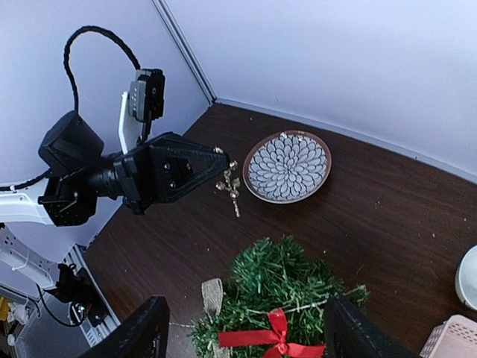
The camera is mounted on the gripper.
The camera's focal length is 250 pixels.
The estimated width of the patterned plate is 205 millimeters.
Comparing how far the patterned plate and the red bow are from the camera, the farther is the patterned plate.
